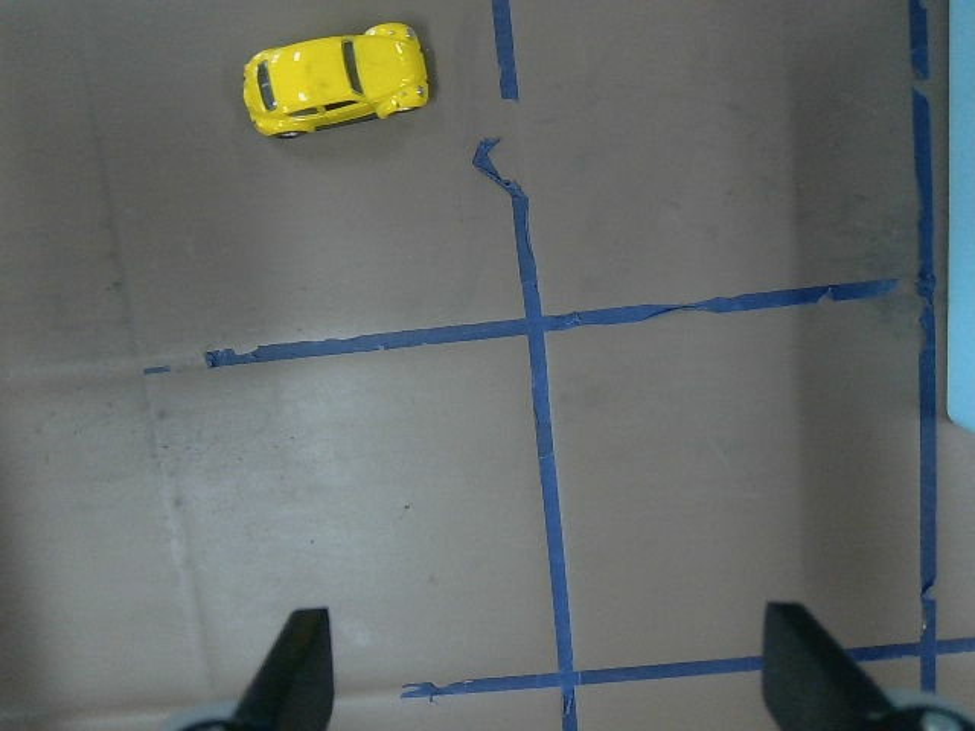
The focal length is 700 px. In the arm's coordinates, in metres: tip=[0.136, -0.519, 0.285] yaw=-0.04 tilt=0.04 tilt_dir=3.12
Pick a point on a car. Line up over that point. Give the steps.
Car: at (316, 84)
Where the gripper would land: (531, 414)
Gap right in the image ≈ -0.116 m
Gap up in the image ≈ 0.193 m
Image right, in the arm's axes = (cos(yaw), sin(yaw)) = (cos(-0.04), sin(-0.04)) = (0.999, -0.040)
Image up, in the arm's axes = (-sin(yaw), cos(yaw)) = (0.040, 0.999)
Move = gap right × image right + gap up × image up = -0.116 × (0.999, -0.040) + 0.193 × (0.040, 0.999) = (-0.108, 0.197) m
Goal = tip + move = (0.136, -0.519) + (-0.108, 0.197) = (0.028, -0.322) m
Length of the move = √((-0.108)² + 0.197²) = 0.225 m
Lined up to begin with (within 0.02 m)? 0.225 ≥ 0.02, so no
